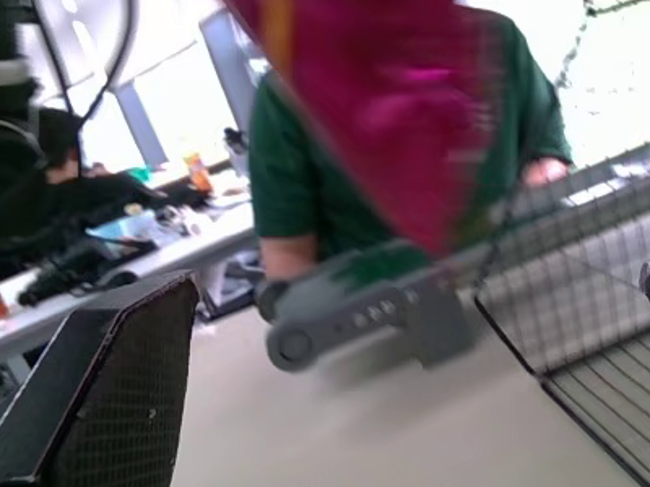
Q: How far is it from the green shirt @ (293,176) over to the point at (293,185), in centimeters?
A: My estimate is 1.3 cm.
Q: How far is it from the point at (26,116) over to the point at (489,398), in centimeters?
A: My estimate is 31.9 cm.
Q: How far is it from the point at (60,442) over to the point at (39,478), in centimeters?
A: My estimate is 0.4 cm.
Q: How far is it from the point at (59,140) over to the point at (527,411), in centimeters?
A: My estimate is 30.8 cm.
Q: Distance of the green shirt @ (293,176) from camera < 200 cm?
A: Yep
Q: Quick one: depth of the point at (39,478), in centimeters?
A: Its depth is about 5.8 cm.
